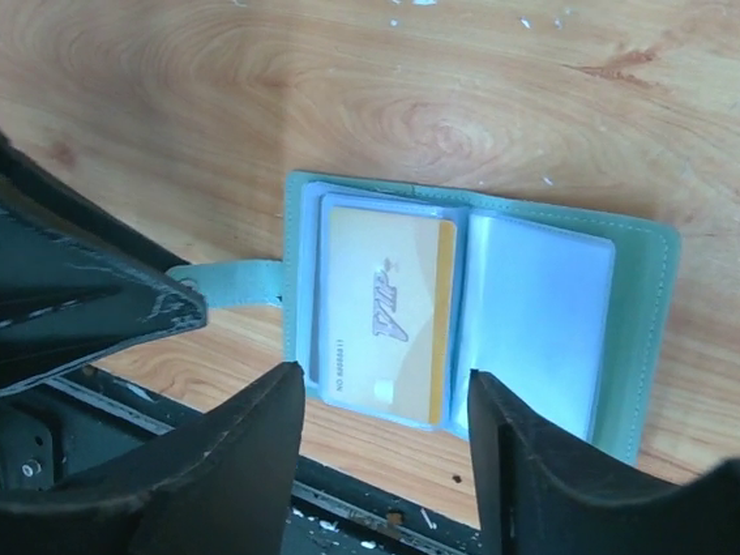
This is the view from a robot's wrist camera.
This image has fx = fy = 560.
the way the card holder at column 535, row 227 has to move sideways to be horizontally centred in the shot: left.
To place the card holder at column 535, row 227 at the yellowish-gold credit card, the robot would have to move it horizontally to the left in the image.
